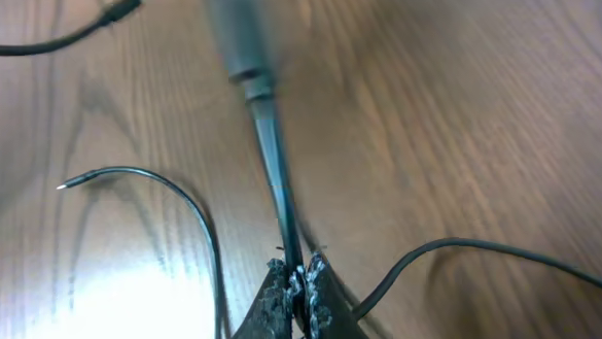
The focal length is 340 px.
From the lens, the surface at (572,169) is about 10 in away.
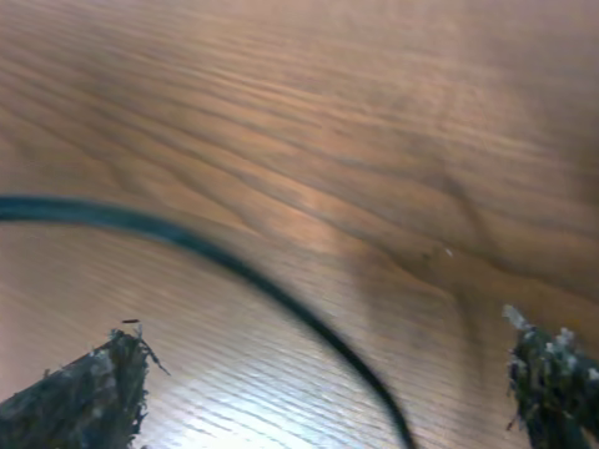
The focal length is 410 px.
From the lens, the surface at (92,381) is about 3 in away.
